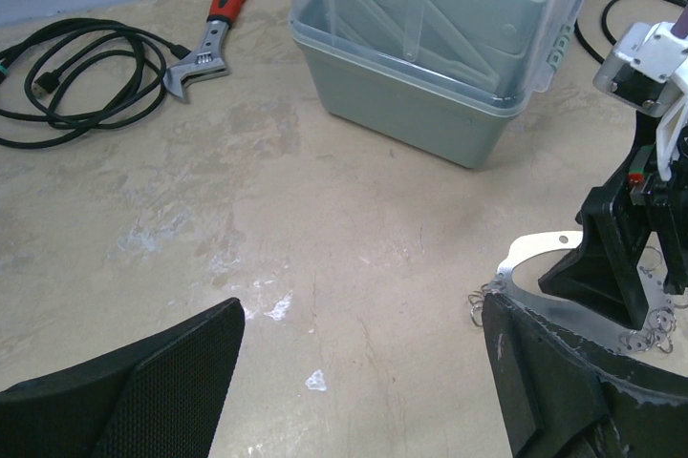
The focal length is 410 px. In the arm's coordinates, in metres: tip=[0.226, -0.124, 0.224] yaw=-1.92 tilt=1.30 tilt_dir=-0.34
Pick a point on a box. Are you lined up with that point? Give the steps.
Box: at (428, 67)
Going straight down, the gripper lands at: (379, 375)
Offset right in the image ≈ 0.037 m
Offset up in the image ≈ 0.212 m
Image right, in the arm's axes = (cos(yaw), sin(yaw)) = (cos(-1.92), sin(-1.92)) = (-0.342, -0.940)
Image up, in the arm's axes = (-sin(yaw), cos(yaw)) = (0.940, -0.342)
Move = offset right · image right + offset up · image up = 0.037 · (-0.342, -0.940) + 0.212 · (0.940, -0.342) = (0.187, -0.107) m
Goal = tip + move = (0.226, -0.124) + (0.187, -0.107) = (0.413, -0.231) m
Length of the move = √(0.187² + (-0.107)²) = 0.215 m
Lined up (within 0.02 m)? 0.215 ≥ 0.02, so no
